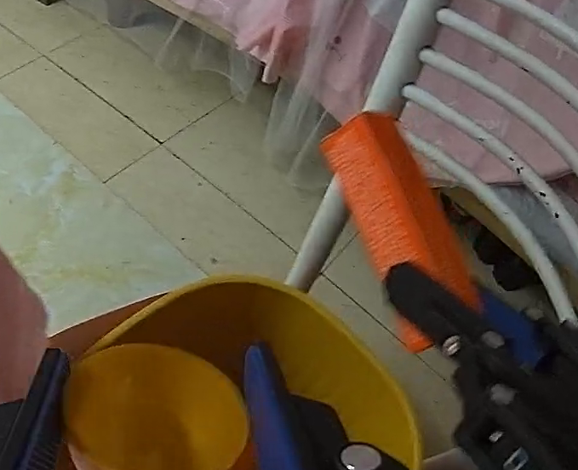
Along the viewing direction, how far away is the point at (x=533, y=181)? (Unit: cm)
36.4
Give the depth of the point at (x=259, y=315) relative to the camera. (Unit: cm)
36.9
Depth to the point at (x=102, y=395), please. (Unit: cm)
10.7
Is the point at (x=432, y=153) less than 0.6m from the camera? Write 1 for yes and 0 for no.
1
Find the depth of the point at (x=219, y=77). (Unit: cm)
144.7
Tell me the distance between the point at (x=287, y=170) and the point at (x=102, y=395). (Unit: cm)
117.1
